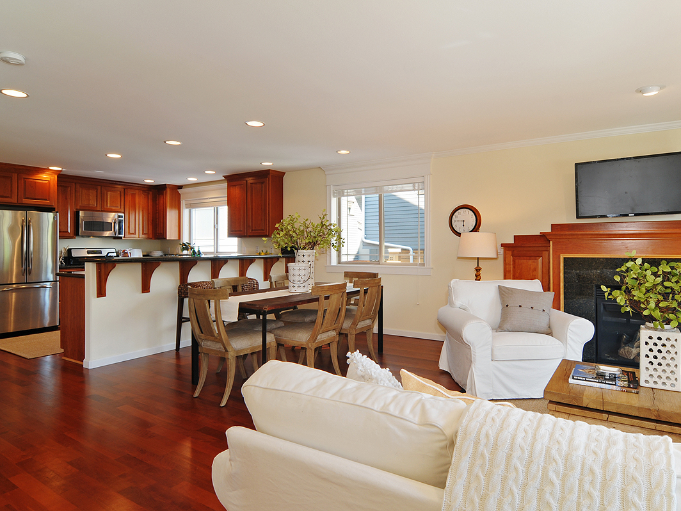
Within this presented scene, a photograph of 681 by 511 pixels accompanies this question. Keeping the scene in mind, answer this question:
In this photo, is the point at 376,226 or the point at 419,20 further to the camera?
the point at 376,226

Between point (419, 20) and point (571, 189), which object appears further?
point (571, 189)

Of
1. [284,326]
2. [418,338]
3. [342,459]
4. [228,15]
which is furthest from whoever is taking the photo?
[418,338]

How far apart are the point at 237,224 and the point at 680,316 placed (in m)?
5.59

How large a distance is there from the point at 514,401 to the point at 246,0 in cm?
310

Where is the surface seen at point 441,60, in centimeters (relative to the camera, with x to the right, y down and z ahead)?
(62, -119, 258)

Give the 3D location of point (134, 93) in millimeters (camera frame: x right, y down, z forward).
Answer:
(-1515, -1188, 3166)

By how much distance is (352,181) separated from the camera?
5.76 metres

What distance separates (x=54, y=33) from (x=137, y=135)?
2105mm

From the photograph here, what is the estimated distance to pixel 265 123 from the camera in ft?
12.8

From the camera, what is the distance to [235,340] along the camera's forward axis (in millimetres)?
3225

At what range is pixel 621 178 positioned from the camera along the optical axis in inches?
158

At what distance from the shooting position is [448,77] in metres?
2.82

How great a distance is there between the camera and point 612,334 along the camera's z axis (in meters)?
3.82

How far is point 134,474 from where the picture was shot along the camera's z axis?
7.17ft

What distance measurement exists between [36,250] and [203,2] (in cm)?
524

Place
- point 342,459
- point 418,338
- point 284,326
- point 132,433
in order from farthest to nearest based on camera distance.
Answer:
1. point 418,338
2. point 284,326
3. point 132,433
4. point 342,459

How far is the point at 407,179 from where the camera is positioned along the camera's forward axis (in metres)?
5.35

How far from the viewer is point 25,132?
4.20m

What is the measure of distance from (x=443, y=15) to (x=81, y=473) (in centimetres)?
294

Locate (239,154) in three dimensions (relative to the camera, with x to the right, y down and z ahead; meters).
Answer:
(-1.22, -1.22, 5.20)

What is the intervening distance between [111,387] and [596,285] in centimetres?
430

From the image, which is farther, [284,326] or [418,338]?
[418,338]
